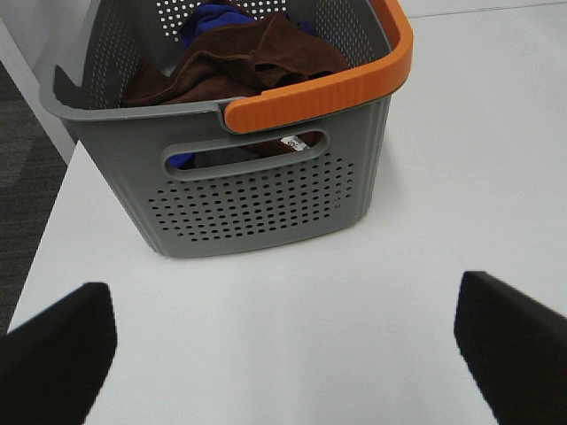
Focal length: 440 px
From the viewpoint of this shot, is the point at x=294, y=92 under 600 millimetres away?
[a] Yes
[b] No
a
Say the depth of the point at x=544, y=358.
[a] 86 millimetres
[b] 54 millimetres
a
Who's closer to the camera, the point at x=496, y=178 or the point at x=328, y=304?
[a] the point at x=496, y=178
[b] the point at x=328, y=304
b
